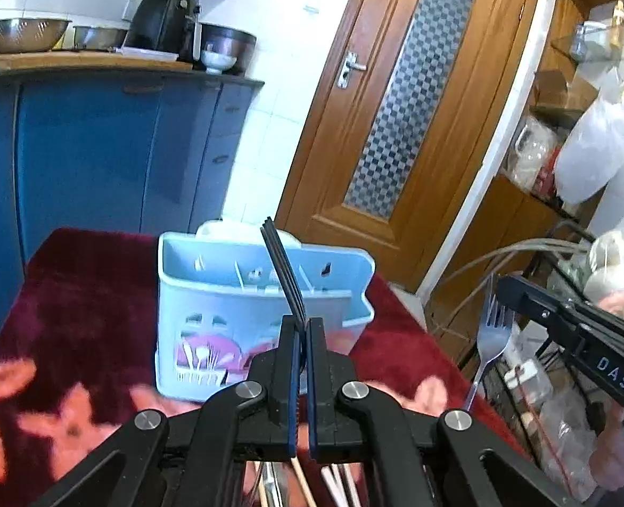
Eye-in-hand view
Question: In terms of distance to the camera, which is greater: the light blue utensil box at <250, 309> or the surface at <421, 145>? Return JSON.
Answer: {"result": "surface at <421, 145>"}

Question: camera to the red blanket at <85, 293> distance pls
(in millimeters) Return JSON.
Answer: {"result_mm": 323}

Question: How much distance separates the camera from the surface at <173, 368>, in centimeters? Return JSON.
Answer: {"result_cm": 24.4}

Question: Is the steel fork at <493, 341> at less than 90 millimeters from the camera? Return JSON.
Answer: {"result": false}

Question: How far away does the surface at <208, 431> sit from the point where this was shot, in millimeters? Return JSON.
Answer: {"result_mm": 62}

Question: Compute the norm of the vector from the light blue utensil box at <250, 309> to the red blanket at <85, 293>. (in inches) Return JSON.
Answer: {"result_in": 9.7}

